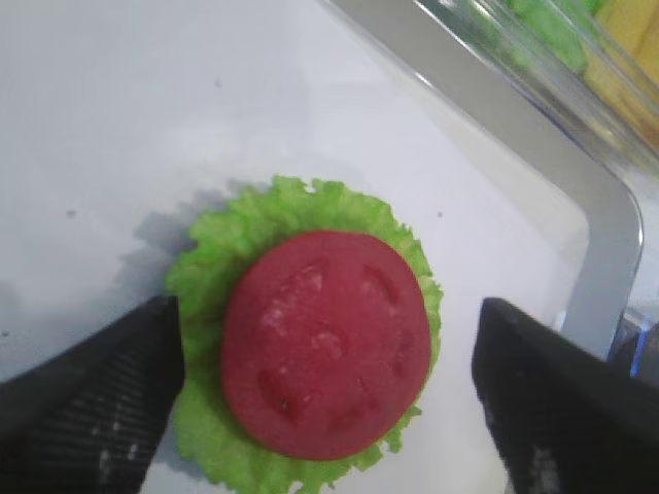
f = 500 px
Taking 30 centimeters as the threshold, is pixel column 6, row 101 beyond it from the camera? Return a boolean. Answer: False
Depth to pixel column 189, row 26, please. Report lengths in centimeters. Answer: I'd estimate 18.3 centimeters.
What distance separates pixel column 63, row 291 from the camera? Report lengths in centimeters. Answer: Close to 16.4 centimeters.
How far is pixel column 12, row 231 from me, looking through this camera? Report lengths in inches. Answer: Roughly 6.2 inches from the viewpoint.
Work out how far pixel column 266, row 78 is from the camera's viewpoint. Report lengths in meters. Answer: 0.197 meters.
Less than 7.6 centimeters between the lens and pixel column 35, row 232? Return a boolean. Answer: False
